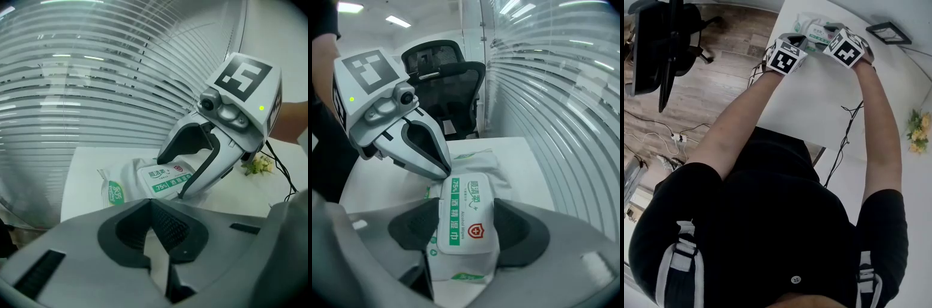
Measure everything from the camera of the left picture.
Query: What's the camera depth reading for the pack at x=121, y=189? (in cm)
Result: Around 11.1 cm.
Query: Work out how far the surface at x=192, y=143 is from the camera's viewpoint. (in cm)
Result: 16.8 cm, roughly.
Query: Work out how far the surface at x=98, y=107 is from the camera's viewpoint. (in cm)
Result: Approximately 18.8 cm.
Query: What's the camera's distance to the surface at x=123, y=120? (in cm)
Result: 23.6 cm or so.
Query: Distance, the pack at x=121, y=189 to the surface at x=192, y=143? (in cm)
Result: Estimated: 14.7 cm.
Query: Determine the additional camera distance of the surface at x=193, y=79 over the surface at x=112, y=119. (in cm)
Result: The surface at x=193, y=79 is farther by 4.2 cm.
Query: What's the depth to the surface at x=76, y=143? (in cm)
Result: The depth is 20.7 cm.
